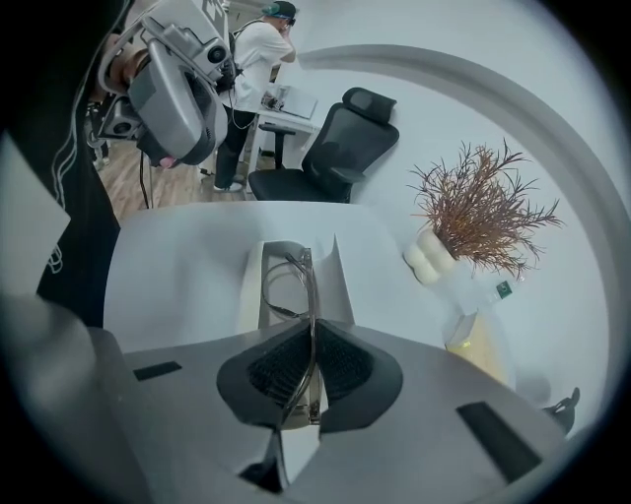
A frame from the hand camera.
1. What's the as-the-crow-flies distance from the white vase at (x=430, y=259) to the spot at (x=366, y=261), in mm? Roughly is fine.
128 millimetres.
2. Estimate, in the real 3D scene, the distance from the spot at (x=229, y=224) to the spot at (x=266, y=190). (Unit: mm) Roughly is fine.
732 millimetres.
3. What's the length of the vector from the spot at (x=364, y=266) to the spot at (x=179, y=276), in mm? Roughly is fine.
244 millimetres.
